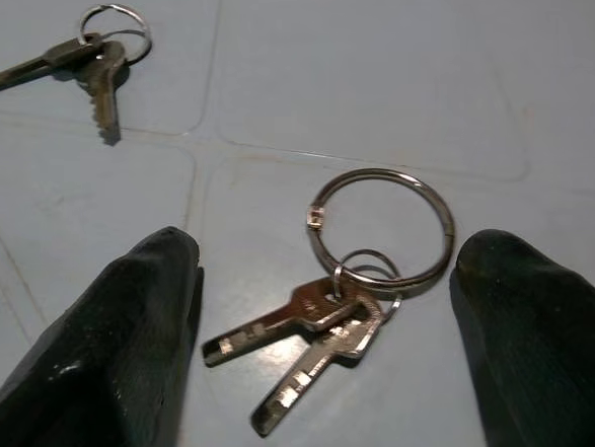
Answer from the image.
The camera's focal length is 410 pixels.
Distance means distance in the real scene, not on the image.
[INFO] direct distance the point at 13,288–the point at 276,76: 10.4 cm
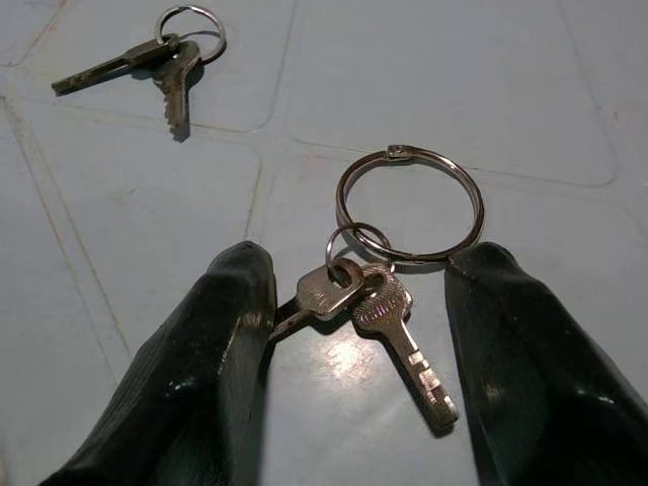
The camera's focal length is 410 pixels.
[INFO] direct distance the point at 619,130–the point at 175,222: 13.8 cm
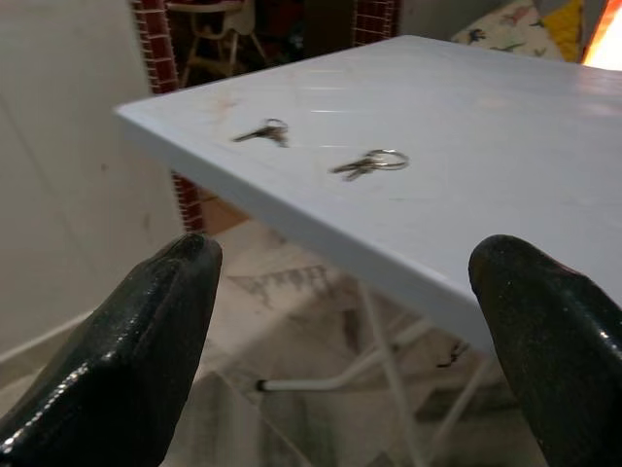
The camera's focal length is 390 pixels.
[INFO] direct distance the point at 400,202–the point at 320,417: 73.3 cm
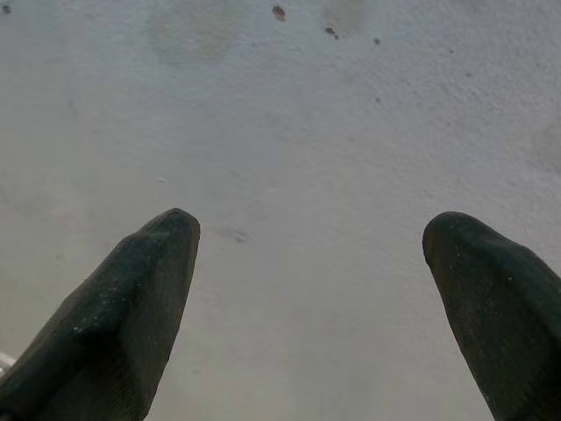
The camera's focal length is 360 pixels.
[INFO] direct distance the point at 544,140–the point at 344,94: 11.5 cm
